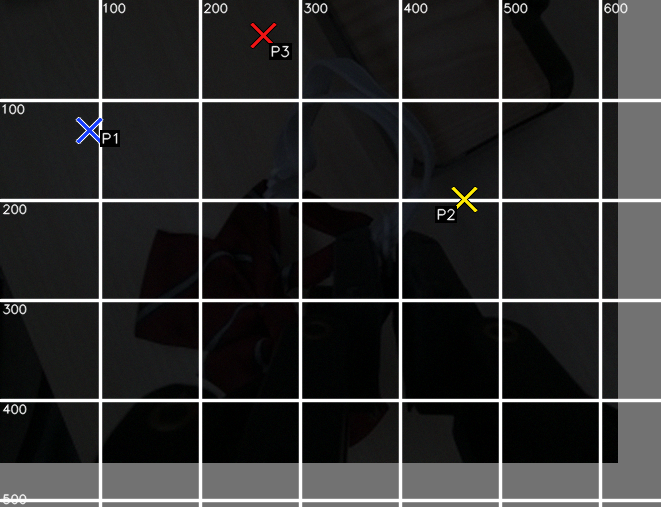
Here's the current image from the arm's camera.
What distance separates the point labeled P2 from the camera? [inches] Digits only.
9.3

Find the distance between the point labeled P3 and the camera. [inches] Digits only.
9.9

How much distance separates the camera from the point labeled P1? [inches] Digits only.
10.1

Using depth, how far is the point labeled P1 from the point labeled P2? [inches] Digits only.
8.8

